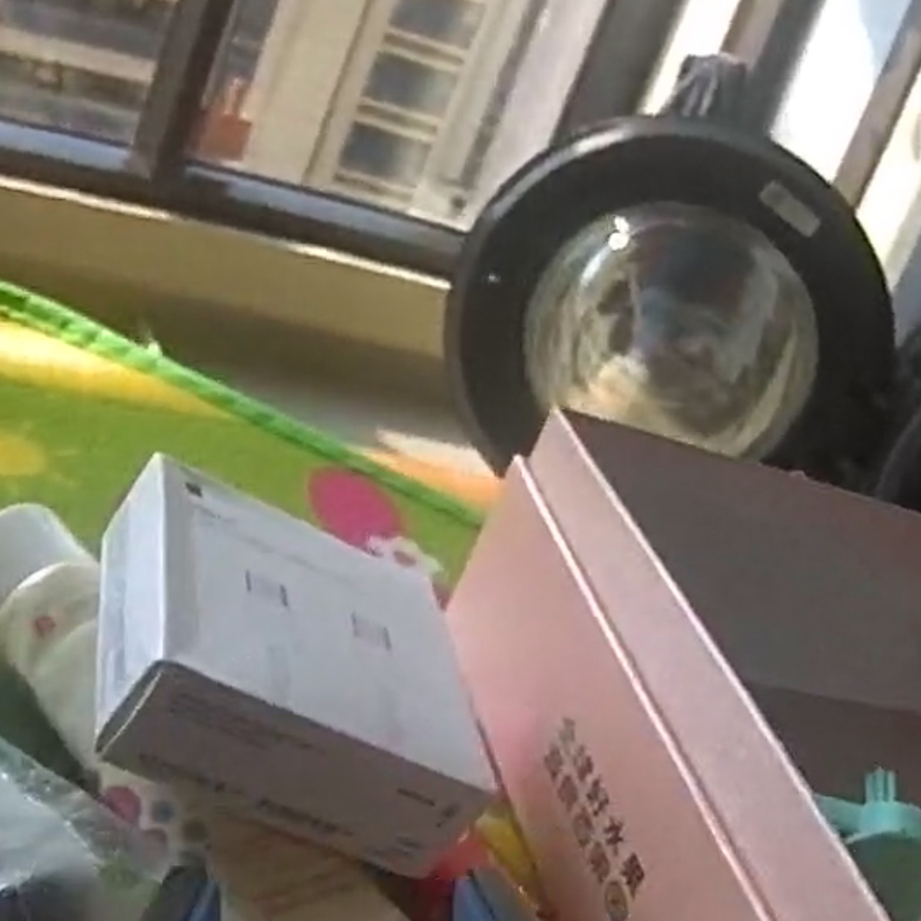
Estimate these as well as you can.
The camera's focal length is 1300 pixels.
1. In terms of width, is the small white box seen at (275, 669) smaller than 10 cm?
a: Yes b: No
a
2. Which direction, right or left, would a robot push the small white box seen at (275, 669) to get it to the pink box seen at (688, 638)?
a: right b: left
a
